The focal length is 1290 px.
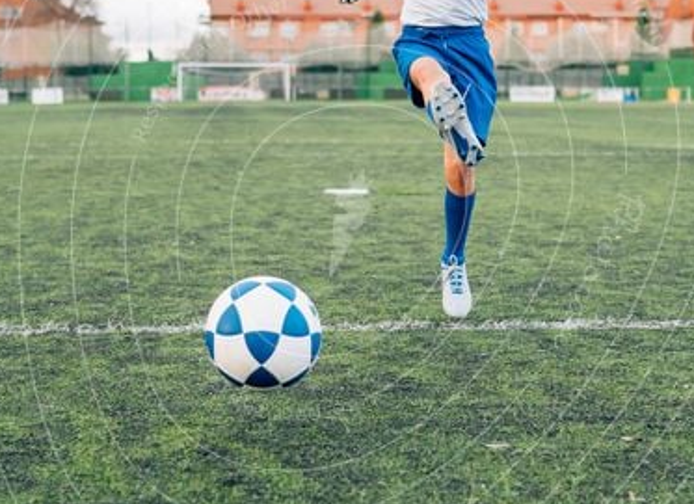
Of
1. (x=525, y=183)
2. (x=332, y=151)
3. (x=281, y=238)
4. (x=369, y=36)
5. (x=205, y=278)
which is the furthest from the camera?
(x=369, y=36)

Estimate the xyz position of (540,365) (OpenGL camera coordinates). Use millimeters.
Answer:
(821, -482, -5449)

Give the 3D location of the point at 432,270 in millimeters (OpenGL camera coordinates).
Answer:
(535, -117, -8030)

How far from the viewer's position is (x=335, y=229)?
10044 mm

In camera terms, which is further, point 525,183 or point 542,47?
point 542,47

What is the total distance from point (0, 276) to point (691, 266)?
14.3 feet

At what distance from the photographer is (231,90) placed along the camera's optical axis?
5178 centimetres

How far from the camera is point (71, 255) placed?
8791mm

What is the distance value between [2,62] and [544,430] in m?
53.6

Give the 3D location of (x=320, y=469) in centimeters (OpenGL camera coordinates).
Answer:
(-8, -70, -411)

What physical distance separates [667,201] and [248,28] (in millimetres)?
43287

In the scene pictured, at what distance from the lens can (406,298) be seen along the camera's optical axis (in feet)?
23.2

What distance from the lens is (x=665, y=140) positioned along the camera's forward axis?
22.8 metres

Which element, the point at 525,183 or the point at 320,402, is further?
the point at 525,183

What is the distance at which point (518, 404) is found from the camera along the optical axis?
4.85m

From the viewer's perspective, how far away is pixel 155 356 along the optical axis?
224 inches

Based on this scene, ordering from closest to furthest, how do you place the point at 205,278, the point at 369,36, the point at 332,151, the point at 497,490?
the point at 497,490 < the point at 205,278 < the point at 332,151 < the point at 369,36

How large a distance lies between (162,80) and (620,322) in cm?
5158

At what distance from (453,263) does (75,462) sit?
9.71 feet

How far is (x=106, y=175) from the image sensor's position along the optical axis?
15.6 metres

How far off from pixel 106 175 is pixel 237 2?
39866 mm

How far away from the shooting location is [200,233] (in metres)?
9.94

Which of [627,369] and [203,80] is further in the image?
[203,80]
